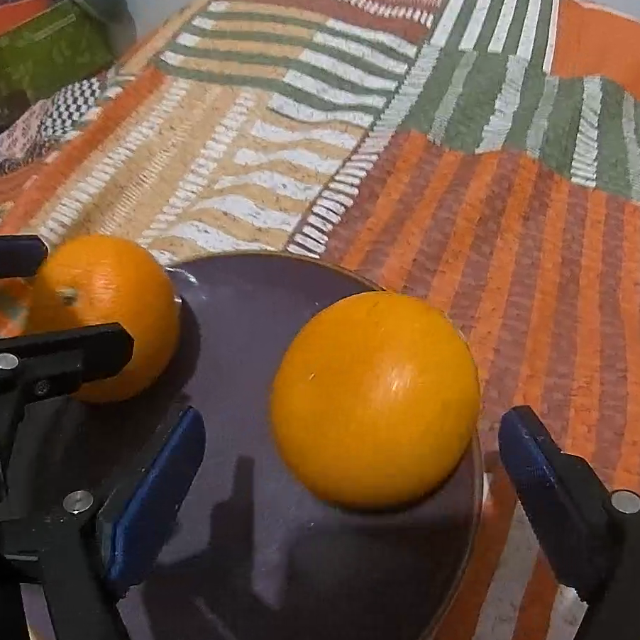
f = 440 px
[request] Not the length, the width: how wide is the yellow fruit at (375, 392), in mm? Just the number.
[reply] 58
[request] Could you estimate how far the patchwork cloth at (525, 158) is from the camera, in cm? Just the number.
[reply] 23.3
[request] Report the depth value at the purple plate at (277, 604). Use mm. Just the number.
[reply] 114
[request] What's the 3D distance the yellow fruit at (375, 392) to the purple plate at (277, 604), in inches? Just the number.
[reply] 3.1
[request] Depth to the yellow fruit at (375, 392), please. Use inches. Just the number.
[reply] 4.3
